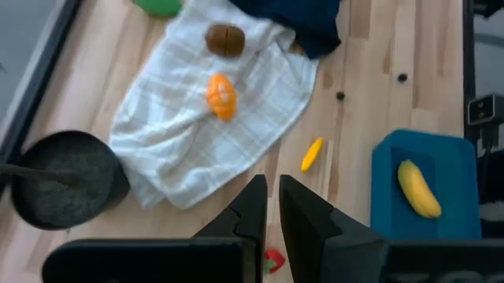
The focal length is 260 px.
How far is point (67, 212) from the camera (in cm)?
30.7
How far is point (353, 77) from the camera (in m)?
0.463
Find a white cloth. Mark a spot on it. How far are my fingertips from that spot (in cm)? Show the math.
Where the fingertips would meet: pixel (277, 188), depth: about 11.0 cm
White cloth: pixel (183, 150), depth: about 38.7 cm
Forward = object depth - fingertip depth = 38.7 - 11.0 = 27.7 cm
Right of the fingertips: about -11.7 cm
Down from the fingertips: about -0.9 cm
Distance = sqrt(forward^2 + right^2 + down^2) = sqrt(27.7^2 + (-11.7)^2 + (-0.9)^2) = 30.1 cm
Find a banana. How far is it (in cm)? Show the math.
Location: (417, 192)
Edge pixels: (401, 163), (432, 217)
Size in the image = sqrt((432 - 401)^2 + (217 - 163)^2) = 62 px
Actual size: about 9.1 cm
Depth = focal length * actual size / size in the image = 260 * 9.1 / 62 = 38.2 cm
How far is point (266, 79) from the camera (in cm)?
44.7
